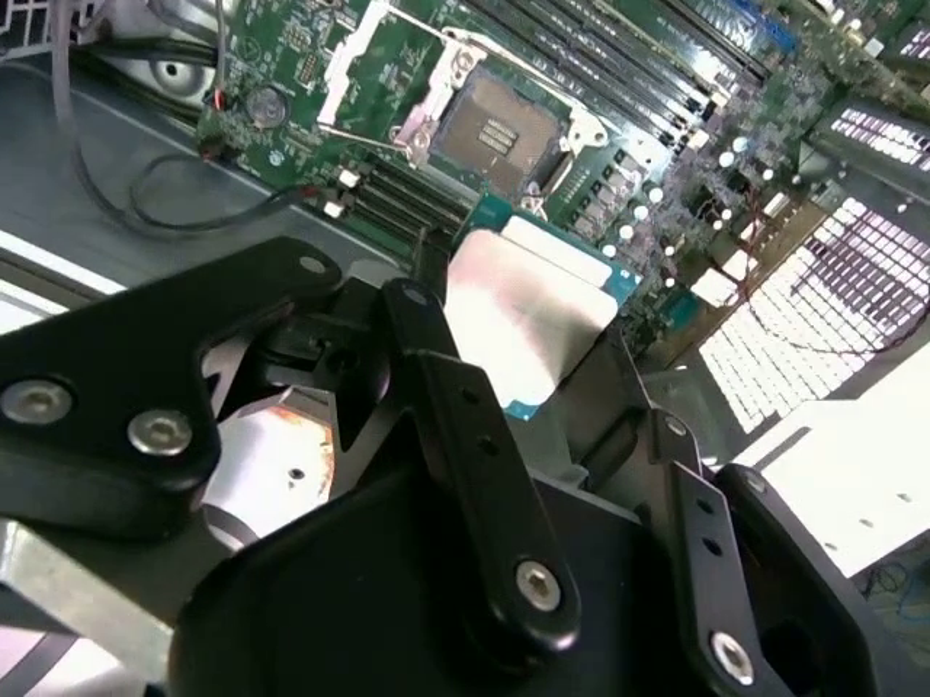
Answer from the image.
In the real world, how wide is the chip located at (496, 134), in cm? 5.5
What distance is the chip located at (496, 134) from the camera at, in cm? 30.7
